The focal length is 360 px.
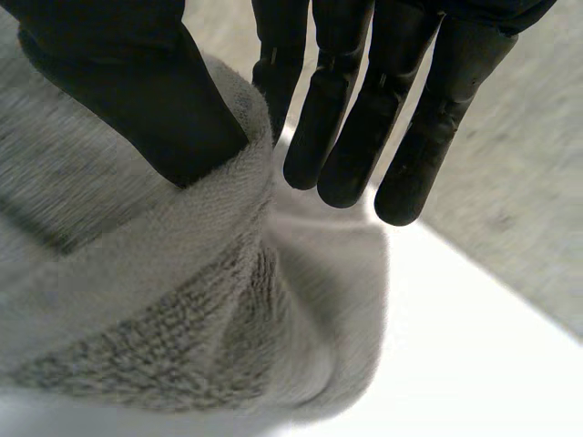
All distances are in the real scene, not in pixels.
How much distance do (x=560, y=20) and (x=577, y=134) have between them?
0.489 feet

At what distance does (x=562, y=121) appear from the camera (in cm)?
47.2

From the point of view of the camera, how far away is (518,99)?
19.41 inches

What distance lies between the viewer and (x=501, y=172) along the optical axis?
513 mm

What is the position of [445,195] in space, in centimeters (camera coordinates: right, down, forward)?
(24.4, -3.1, 55.4)

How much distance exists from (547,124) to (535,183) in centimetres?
8.0

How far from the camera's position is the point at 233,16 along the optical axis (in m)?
0.720

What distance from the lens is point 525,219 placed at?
1.653 feet

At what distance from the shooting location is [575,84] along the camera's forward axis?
0.461m

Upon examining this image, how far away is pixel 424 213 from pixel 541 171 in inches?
6.54

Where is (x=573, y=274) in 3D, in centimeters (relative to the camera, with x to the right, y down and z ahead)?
(38.7, 8.0, 48.2)

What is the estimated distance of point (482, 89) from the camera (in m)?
0.514

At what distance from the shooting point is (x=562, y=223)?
48.3cm

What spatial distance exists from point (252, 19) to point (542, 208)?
1.967ft

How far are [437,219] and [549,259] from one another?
6.12 inches

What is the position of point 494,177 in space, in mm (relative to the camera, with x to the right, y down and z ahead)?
(299, -56, 518)

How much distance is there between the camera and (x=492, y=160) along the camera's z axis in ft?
1.696

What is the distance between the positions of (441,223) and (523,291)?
14.7cm
